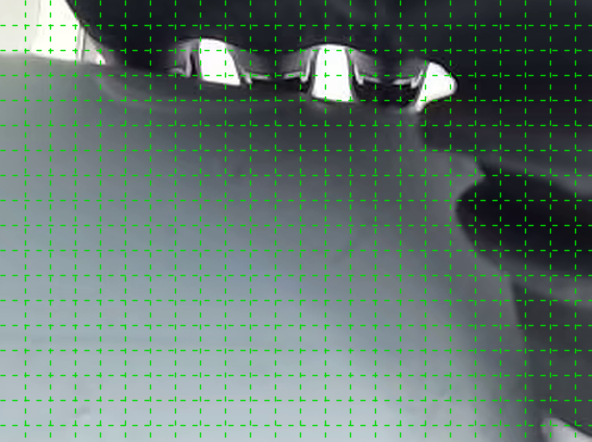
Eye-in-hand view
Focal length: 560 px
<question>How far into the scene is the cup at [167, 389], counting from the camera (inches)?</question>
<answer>It's 2.9 inches away.</answer>
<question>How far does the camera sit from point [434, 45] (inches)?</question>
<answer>Approximately 2.4 inches.</answer>
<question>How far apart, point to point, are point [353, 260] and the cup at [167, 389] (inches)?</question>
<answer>~1.1 inches</answer>
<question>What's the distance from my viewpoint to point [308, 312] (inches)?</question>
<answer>Somewhere near 3.0 inches.</answer>
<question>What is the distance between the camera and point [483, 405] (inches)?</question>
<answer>Roughly 2.9 inches from the viewpoint.</answer>
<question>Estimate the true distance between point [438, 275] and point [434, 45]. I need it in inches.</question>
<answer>My estimate is 1.3 inches.</answer>
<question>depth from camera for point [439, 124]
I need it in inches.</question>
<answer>Roughly 2.4 inches.</answer>
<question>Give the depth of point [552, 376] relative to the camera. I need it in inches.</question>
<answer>Depth: 2.5 inches.</answer>
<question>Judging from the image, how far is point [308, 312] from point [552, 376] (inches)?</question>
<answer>I get 1.3 inches.</answer>
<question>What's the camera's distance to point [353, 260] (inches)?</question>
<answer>3.1 inches or so.</answer>
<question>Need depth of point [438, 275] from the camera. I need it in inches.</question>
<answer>Estimated at 3.0 inches.</answer>
